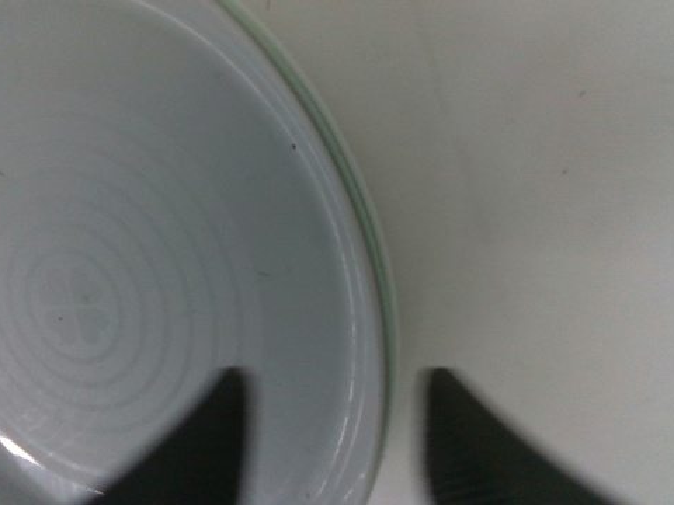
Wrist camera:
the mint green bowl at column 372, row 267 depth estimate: 15cm
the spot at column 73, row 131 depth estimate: 17cm
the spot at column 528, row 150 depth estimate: 14cm
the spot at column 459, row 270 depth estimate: 15cm
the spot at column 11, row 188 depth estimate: 18cm
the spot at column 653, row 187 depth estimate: 13cm
